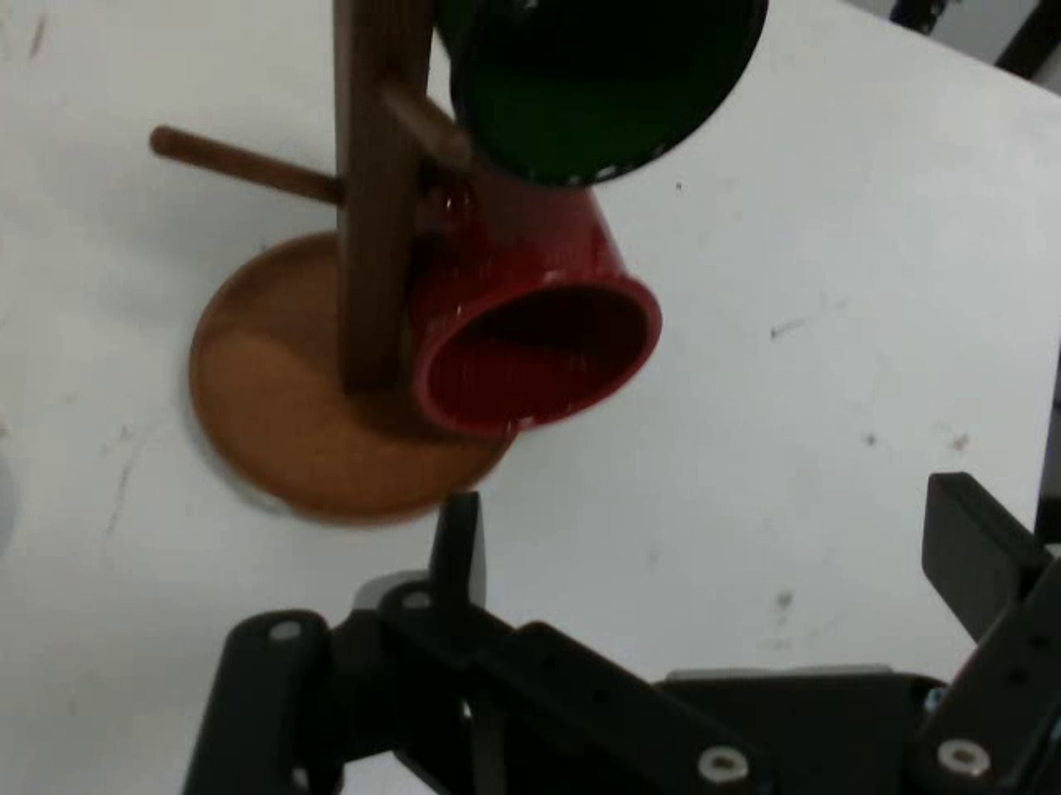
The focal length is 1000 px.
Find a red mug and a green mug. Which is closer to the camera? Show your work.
Red mug: at (532, 322), depth ≈ 42.9 cm
Green mug: at (572, 90), depth ≈ 30.8 cm
Compare the depths: 30.8 < 42.9
Closer to the camera: green mug
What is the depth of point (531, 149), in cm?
28.8
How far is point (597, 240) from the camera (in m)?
0.35
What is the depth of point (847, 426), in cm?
48.9
